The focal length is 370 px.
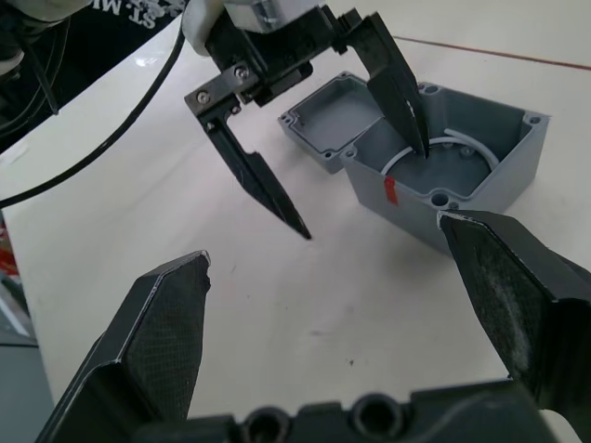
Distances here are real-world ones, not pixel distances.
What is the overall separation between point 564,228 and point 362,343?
11.5 cm

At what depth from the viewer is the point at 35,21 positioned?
0.220 metres

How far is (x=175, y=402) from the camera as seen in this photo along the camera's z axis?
0.073 m

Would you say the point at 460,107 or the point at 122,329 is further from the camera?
the point at 460,107

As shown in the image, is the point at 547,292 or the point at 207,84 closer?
the point at 547,292

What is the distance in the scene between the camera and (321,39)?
0.550 feet

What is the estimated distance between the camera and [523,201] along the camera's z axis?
0.631ft

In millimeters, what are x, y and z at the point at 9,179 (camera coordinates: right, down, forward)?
(-366, -54, 462)

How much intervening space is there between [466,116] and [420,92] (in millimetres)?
29

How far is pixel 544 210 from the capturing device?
0.186m

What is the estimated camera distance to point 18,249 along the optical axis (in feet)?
1.039

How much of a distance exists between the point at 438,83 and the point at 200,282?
0.250 m

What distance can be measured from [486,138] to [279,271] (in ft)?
0.446

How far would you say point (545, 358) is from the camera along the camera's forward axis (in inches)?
2.50

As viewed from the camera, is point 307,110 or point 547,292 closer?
point 547,292

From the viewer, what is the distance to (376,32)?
6.87 inches

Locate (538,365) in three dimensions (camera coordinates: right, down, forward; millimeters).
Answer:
(44, 26, 65)

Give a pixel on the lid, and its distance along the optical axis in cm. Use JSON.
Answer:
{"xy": [334, 117], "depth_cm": 28.5}
